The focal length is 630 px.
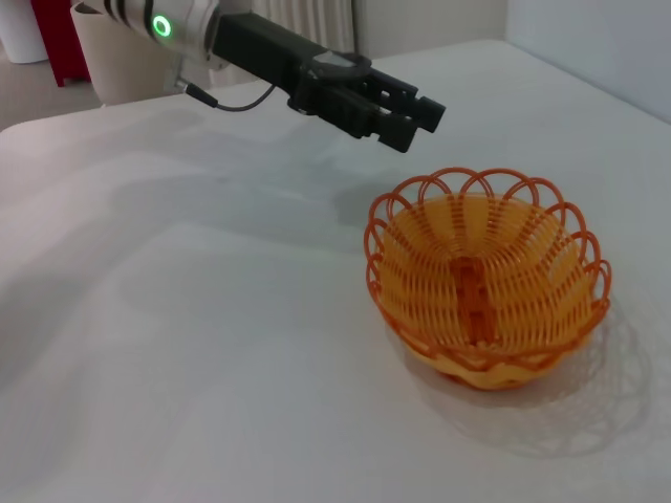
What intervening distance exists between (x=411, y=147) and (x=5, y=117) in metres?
1.802

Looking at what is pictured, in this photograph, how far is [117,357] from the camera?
0.369m

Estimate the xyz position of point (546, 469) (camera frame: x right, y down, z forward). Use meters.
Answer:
(0.091, 0.097, 0.285)

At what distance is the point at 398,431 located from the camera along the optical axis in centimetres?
30.8

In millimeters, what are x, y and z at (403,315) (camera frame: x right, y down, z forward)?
(34, 36, 358)

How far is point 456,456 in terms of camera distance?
0.294 m

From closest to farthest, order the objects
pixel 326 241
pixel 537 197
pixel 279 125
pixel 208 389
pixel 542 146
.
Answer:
1. pixel 208 389
2. pixel 537 197
3. pixel 326 241
4. pixel 542 146
5. pixel 279 125

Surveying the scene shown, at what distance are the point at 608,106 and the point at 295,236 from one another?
0.340 meters

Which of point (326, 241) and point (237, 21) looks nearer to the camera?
point (237, 21)

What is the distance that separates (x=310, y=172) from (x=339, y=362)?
231 millimetres

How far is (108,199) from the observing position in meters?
0.529

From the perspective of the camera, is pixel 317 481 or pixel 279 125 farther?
pixel 279 125

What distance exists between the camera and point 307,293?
0.404m

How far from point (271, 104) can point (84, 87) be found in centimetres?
169.6

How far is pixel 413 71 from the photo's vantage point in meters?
0.723

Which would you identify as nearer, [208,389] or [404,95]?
[208,389]

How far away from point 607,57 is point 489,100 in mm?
117

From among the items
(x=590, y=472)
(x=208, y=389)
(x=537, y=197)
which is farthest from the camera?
(x=537, y=197)

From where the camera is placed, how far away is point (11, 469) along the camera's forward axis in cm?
30.9

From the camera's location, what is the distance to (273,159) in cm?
56.8

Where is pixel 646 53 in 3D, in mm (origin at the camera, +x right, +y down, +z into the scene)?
(272, -178, 573)

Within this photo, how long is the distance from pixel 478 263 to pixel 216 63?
0.214m

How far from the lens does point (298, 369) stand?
1.143 ft
